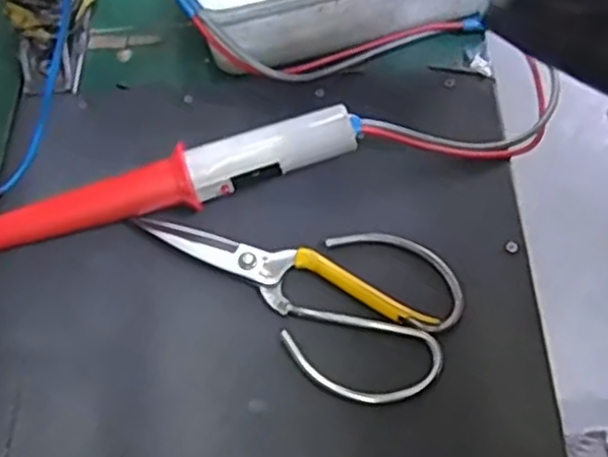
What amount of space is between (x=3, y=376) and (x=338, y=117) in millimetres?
254

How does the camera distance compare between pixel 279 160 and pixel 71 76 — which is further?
pixel 71 76

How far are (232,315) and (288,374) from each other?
0.049 metres

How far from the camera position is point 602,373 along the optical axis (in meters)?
1.134

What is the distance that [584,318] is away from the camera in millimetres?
1177

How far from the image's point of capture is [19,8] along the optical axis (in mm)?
502

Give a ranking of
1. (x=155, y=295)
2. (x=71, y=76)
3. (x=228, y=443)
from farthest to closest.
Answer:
(x=71, y=76) > (x=155, y=295) > (x=228, y=443)

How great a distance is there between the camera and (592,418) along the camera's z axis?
1099mm

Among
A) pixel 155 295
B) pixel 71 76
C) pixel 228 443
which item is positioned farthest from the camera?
pixel 71 76

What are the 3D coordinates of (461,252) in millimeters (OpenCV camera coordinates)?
(94, 15, 436)

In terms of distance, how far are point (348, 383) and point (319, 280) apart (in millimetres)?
66

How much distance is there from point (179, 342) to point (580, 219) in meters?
0.983

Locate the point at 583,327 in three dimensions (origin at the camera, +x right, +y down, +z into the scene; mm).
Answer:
(448, 159, 1171)

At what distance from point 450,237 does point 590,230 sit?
34.39 inches

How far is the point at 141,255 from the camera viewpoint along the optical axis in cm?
43.8

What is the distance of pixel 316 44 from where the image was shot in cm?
51.0

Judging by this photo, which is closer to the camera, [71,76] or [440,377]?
[440,377]

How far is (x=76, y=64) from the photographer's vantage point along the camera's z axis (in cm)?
54.0

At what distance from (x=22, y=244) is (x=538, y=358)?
318 millimetres

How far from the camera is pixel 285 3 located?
0.472 m

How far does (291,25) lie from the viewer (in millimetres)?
489

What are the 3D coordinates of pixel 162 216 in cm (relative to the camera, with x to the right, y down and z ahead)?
(-9.0, -0.8, 45.2)

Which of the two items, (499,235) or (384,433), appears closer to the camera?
(384,433)
